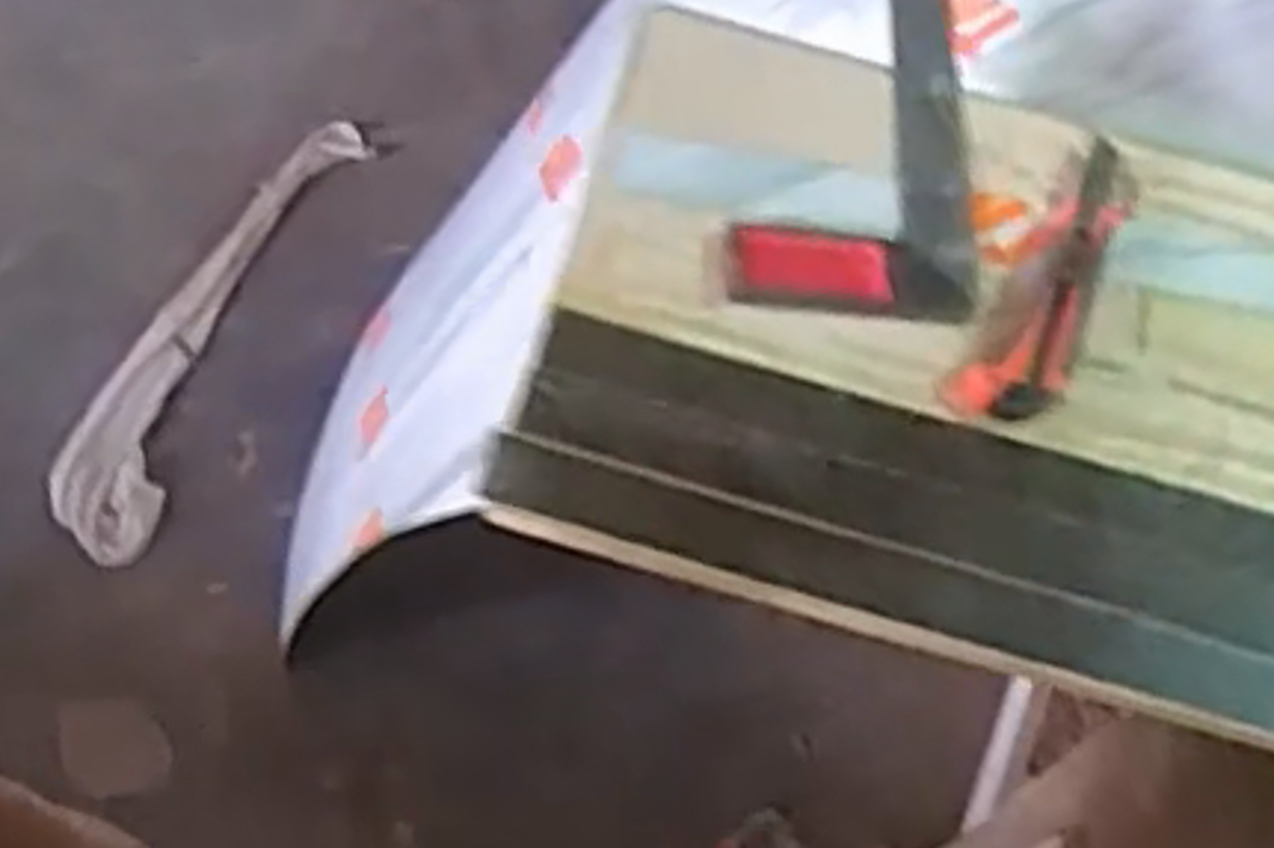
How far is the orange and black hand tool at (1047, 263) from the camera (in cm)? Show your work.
Edges: (1111, 142), (967, 420)
Physical size parallel to the image plane ≈ 15.3 cm
Apparent size = √((1111 − 967)² + (420 − 142)²) = 313 px
Focal length ≈ 1690 px
Distance from the camera = focal length × physical size ÷ apparent size = 1690 × 15.3 ÷ 313 = 82.6 cm
